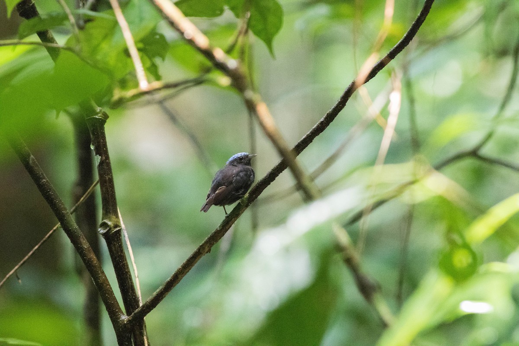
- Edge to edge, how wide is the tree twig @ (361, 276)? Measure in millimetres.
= 17
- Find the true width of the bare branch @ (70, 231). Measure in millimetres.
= 13
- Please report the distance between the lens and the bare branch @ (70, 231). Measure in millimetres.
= 622
